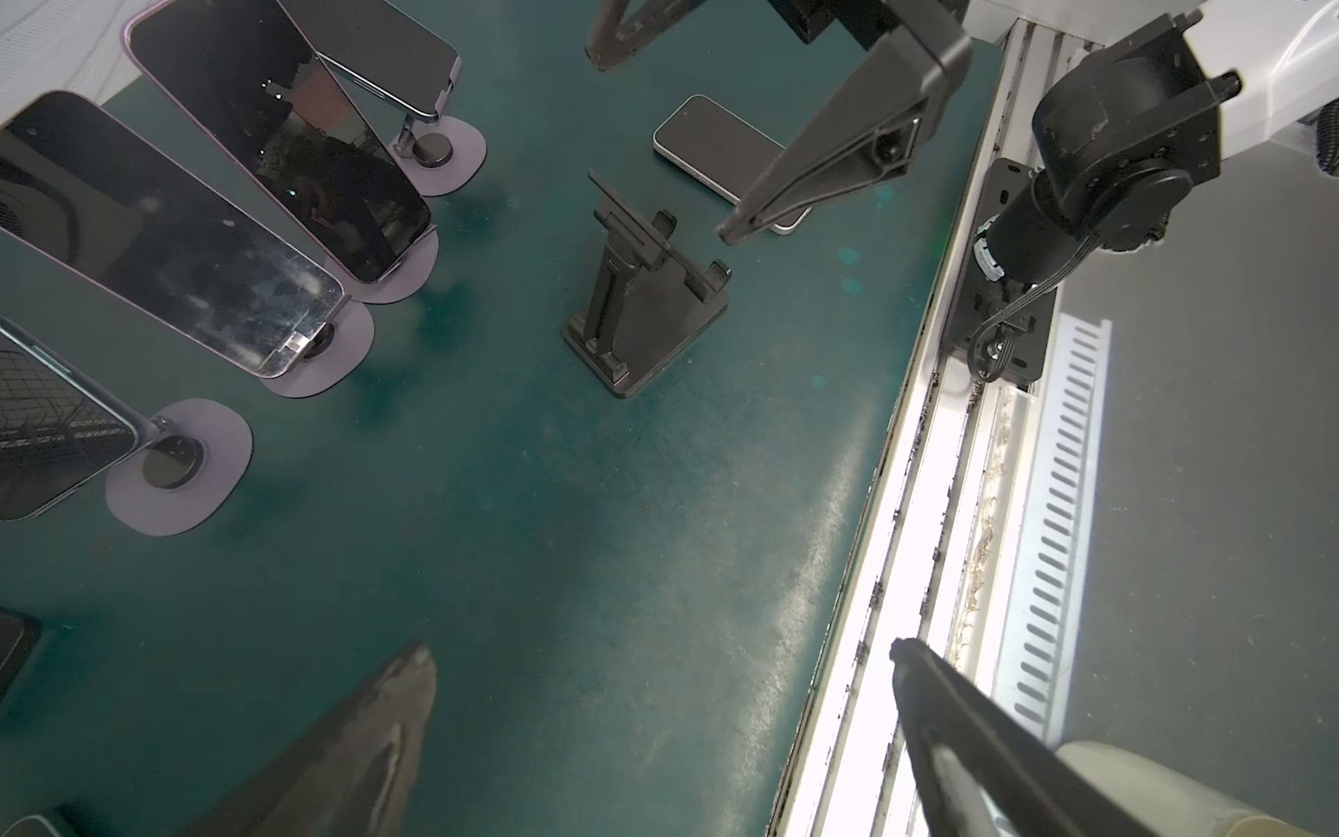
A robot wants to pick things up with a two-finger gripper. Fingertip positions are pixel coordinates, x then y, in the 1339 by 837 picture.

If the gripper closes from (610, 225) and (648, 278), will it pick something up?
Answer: No

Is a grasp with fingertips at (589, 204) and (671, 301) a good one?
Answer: Yes

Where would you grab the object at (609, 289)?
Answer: [[565, 267], [680, 236]]

